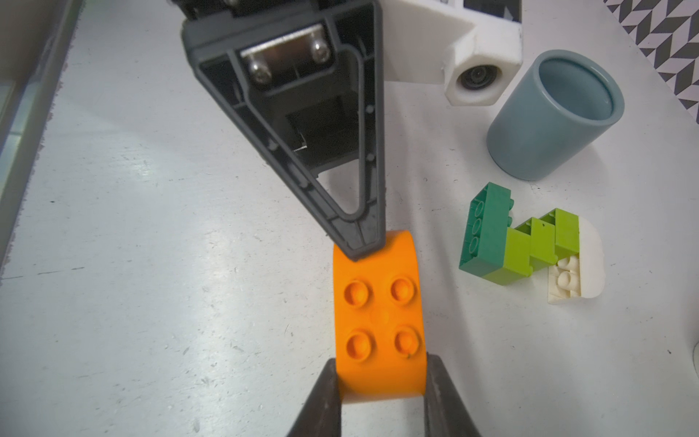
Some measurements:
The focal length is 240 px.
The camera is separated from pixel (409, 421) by 15.6 cm.
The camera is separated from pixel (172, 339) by 15.5 cm.
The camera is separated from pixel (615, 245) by 23.4 cm.
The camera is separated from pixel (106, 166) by 18.9 cm.
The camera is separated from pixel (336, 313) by 8.8 cm.
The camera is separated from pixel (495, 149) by 23.5 cm.
